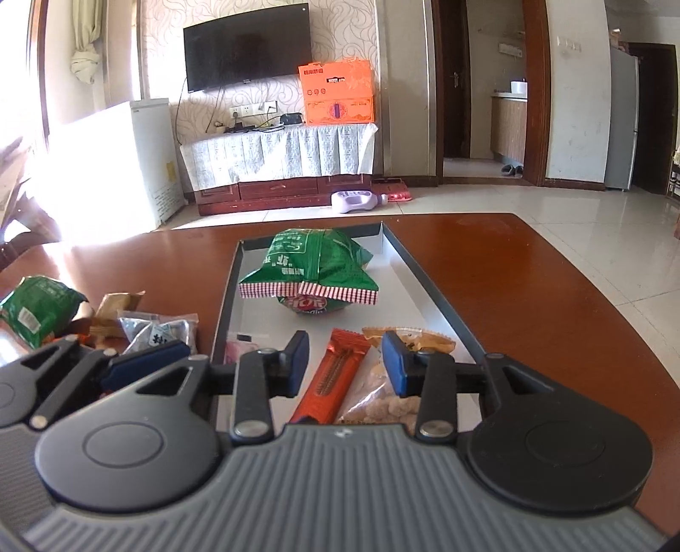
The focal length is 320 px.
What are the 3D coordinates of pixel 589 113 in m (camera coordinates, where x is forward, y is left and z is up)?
(2.127, -2.384, 1.474)

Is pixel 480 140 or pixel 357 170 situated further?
pixel 480 140

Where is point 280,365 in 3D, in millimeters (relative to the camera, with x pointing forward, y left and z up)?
(94, 20, -32)

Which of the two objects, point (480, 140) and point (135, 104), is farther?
point (480, 140)

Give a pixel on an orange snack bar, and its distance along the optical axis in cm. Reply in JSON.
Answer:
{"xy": [336, 378], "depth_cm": 20.9}

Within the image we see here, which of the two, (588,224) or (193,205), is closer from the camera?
(588,224)

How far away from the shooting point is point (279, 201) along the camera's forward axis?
82.12 inches

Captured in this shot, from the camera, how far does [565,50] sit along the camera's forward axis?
6.067ft

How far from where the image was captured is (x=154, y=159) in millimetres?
1907

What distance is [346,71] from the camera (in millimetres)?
1609

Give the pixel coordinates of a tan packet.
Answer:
[119,306]

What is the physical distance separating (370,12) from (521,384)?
2.574 metres

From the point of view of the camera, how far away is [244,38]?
181.9cm

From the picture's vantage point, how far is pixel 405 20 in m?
1.797

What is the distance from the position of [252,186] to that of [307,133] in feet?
1.743

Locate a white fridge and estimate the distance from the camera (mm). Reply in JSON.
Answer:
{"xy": [111, 166], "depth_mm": 1709}

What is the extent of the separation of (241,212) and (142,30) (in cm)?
203.7

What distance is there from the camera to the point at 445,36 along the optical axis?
296.2 centimetres

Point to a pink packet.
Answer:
[238,348]

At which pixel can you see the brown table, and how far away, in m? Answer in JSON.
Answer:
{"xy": [531, 293], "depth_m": 0.294}

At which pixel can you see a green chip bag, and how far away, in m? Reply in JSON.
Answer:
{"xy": [315, 272], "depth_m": 0.246}

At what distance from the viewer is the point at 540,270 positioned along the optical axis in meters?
0.332

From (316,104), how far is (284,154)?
382 millimetres
